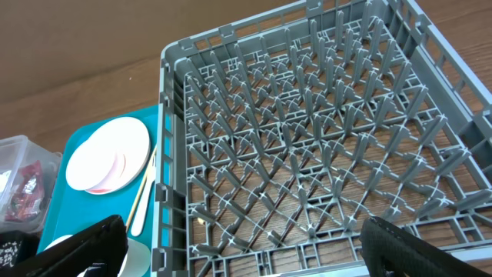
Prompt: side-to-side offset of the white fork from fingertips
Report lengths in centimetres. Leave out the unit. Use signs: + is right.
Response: -20.1

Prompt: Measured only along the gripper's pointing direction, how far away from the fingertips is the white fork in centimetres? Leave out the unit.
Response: 29.1

